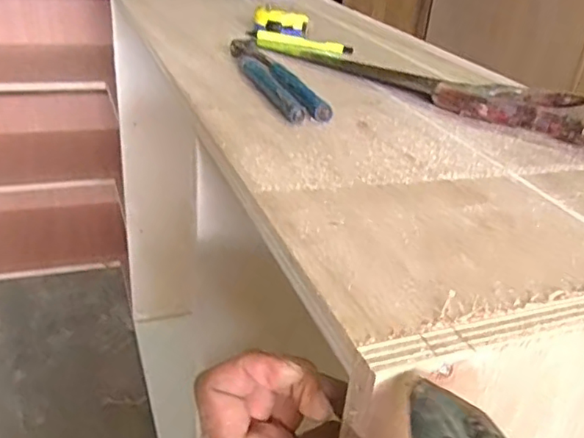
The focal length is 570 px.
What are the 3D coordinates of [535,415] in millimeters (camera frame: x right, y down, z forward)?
(123, 99, 286)

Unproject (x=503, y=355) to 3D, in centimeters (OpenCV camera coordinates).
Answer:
(9.3, 6.0, 25.0)

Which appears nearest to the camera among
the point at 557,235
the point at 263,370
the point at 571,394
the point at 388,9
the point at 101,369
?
the point at 263,370

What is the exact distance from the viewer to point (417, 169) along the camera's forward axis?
408mm

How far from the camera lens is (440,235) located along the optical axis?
32.8 centimetres

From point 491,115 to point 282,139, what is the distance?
0.198 meters

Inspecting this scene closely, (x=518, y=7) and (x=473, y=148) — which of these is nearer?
(x=473, y=148)

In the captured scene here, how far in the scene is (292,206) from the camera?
344 millimetres

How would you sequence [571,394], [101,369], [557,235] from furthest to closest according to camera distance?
[101,369]
[557,235]
[571,394]

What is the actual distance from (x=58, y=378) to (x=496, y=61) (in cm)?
141.7

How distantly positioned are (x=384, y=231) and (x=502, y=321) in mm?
89

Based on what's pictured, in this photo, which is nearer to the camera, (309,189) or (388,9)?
(309,189)

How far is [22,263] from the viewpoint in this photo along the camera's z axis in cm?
166.0

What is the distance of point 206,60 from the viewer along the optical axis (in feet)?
1.971

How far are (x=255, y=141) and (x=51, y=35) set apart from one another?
140.9 centimetres

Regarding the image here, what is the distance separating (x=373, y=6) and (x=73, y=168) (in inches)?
49.42

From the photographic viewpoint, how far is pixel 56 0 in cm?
155.5

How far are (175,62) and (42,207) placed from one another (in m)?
1.308

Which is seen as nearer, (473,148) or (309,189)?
(309,189)

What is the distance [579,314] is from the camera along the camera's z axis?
27.1 cm

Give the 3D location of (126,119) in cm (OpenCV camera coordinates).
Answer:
(-33.5, -20.2, 116.6)

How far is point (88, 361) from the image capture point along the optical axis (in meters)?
1.301

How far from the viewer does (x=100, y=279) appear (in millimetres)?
1552
